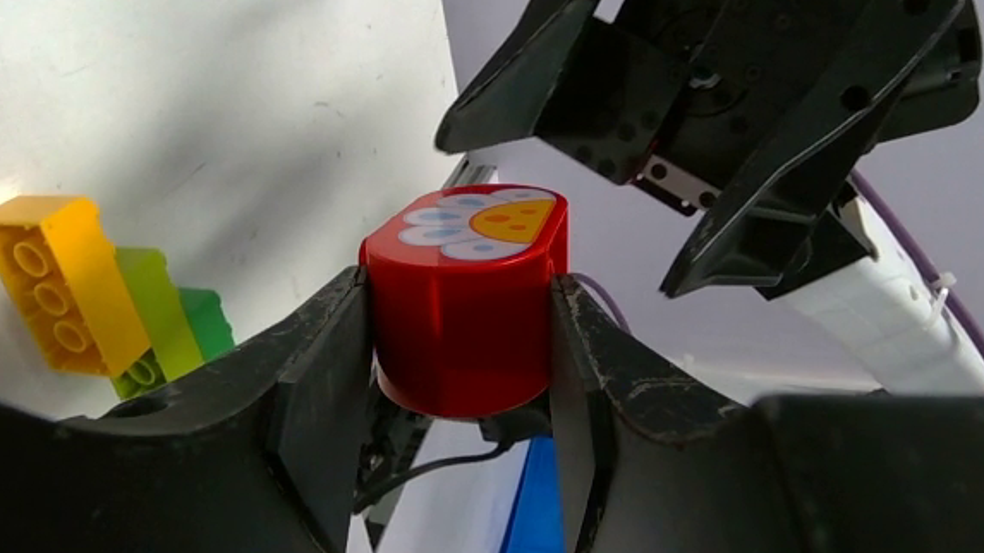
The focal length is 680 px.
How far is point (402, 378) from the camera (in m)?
0.135
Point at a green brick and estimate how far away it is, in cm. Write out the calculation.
Location: (157, 299)
Edge pixels: (139, 317), (180, 300)
Apparent size = sqrt((180 - 139)^2 + (317 - 300)^2) = 44 px
True size: about 1.8 cm
Depth = focal length * true size / apparent size = 680 * 1.8 / 44 = 27.8 cm
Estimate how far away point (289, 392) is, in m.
0.081
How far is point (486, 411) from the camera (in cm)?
13.4
